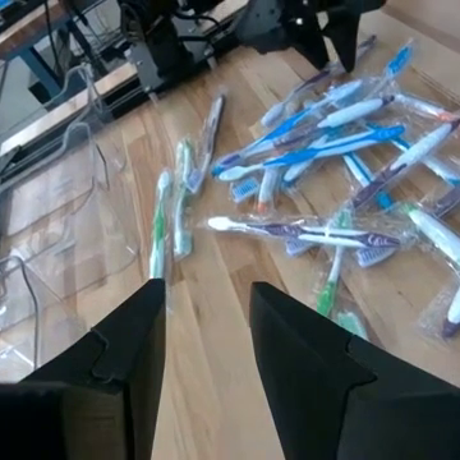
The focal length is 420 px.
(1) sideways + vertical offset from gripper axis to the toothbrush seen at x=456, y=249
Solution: The gripper should go 189 mm right and 55 mm down.
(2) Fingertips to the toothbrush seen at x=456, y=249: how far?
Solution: Close to 263 mm.
